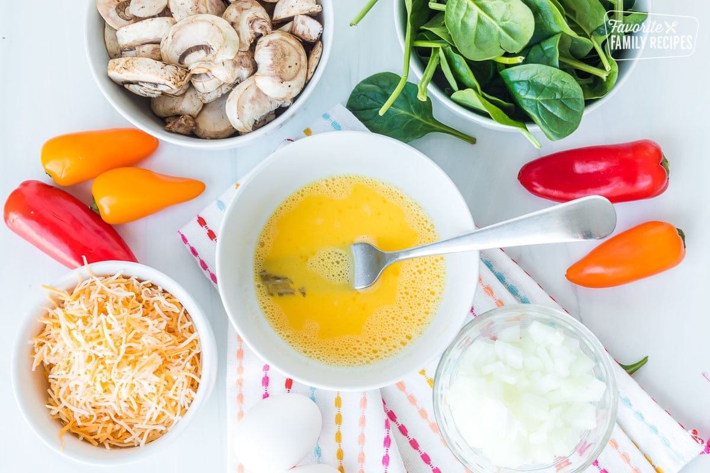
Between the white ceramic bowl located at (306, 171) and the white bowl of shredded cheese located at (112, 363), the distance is 6 inches.
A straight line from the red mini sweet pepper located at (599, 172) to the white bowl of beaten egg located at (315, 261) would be 7 inches long.
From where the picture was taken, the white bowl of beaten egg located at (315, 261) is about 22 inches away.
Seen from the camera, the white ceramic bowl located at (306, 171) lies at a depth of 22 inches.
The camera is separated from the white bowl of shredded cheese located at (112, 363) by 21 inches.
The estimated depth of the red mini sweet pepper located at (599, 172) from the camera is 22 inches.
